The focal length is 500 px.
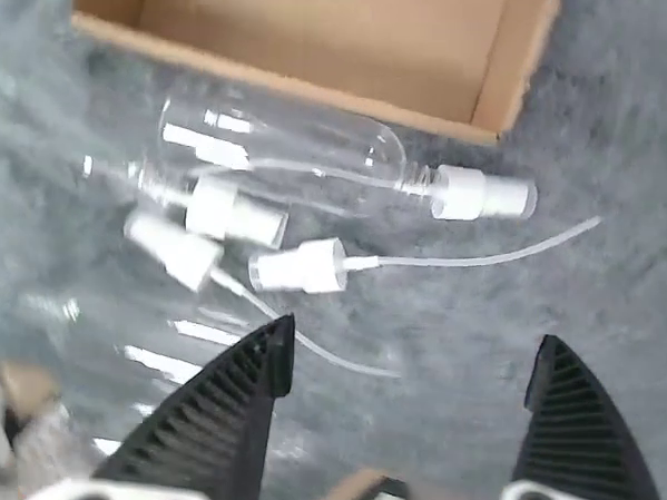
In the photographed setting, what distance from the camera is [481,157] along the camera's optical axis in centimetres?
22.4

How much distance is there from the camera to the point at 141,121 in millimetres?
246

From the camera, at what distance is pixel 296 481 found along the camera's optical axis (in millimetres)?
270

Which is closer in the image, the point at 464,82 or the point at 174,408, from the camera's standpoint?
the point at 174,408

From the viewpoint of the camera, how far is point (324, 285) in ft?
0.740

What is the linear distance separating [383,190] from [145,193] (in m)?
0.116

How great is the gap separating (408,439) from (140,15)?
24.2cm

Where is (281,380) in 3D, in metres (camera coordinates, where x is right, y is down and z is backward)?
(-0.013, 0.031, -0.121)

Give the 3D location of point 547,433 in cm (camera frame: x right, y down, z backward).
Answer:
(4.0, 3.4, -9.2)

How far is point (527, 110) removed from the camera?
218 millimetres

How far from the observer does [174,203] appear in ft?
0.807

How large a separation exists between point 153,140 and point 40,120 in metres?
0.058

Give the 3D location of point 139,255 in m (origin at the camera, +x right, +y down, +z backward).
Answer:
(-0.098, 0.003, -0.257)

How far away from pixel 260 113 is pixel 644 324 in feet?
0.676

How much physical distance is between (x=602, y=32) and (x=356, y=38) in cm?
10.5

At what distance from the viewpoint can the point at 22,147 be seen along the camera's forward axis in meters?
0.256

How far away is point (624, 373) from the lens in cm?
23.9

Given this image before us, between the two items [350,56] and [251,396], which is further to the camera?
[350,56]

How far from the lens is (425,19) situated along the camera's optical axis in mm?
228

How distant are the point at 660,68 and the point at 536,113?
54mm
